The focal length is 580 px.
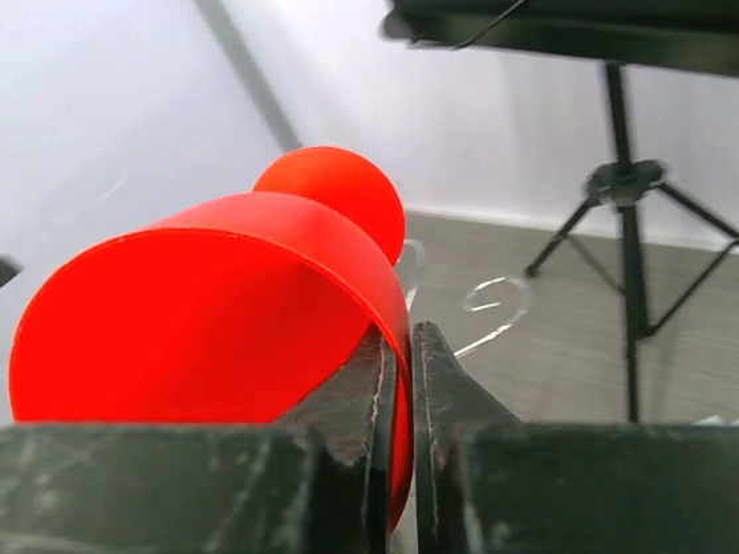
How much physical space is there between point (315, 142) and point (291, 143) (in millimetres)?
50

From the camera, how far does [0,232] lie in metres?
0.791

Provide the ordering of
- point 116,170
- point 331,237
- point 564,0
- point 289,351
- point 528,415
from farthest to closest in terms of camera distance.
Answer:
point 116,170
point 528,415
point 564,0
point 289,351
point 331,237

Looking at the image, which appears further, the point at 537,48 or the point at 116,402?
the point at 537,48

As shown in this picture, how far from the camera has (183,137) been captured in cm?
96.5

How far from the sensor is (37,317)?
5.01 inches

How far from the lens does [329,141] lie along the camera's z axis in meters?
1.066

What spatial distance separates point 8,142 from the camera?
30.71 inches

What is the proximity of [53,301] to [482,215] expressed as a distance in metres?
0.895

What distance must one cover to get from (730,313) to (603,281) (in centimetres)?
16.5

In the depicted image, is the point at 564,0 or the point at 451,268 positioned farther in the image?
the point at 451,268

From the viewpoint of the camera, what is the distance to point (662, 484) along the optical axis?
0.103ft

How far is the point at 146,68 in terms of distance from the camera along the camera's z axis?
0.900 meters

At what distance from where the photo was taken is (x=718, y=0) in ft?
1.007

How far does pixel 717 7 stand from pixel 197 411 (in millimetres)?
346

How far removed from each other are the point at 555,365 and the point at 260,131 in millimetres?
686

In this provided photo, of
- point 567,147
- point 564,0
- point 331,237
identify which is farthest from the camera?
point 567,147

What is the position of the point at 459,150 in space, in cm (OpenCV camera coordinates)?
(14.5, -20.2, 90.3)

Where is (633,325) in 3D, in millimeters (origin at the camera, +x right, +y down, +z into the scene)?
(255, 47, 534)

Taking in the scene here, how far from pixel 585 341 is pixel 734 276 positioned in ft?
0.683

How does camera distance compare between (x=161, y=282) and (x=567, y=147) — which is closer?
(x=161, y=282)

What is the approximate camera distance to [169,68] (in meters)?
0.926

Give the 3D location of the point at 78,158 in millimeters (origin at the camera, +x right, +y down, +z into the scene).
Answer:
(-413, -170, 848)
